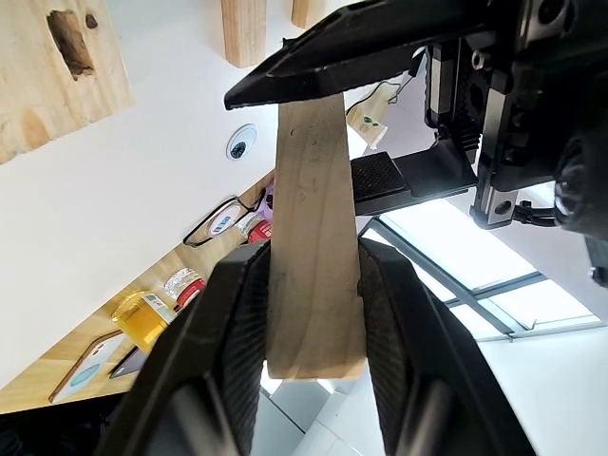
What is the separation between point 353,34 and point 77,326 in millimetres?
471

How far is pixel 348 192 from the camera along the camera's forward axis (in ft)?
0.340

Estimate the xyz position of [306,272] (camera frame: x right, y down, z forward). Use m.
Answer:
(-0.001, 0.012, 0.092)

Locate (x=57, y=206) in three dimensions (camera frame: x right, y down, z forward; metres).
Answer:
(-0.216, -0.025, 0.246)

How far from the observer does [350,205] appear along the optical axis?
0.102 metres

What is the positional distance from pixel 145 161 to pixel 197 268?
1.187 ft

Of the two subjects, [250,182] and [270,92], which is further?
[250,182]

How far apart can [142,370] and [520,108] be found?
0.402ft

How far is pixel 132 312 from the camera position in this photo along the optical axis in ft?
1.613

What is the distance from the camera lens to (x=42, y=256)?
0.267m

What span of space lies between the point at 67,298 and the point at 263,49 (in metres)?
0.357

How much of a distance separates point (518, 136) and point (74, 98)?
0.233 metres

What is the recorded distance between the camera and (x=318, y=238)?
0.313 feet

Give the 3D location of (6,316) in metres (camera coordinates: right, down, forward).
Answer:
(-0.297, 0.079, 0.277)

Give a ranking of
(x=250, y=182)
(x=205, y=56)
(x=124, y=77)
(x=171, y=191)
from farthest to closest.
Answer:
(x=250, y=182)
(x=171, y=191)
(x=205, y=56)
(x=124, y=77)

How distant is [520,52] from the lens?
3.38 inches

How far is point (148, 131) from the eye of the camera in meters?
0.269

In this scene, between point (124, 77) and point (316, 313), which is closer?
point (316, 313)

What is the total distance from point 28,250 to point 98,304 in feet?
0.533

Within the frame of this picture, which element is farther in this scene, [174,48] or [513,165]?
[174,48]

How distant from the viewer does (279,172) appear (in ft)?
0.348

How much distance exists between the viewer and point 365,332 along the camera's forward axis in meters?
0.086

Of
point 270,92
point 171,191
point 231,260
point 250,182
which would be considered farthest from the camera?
point 250,182
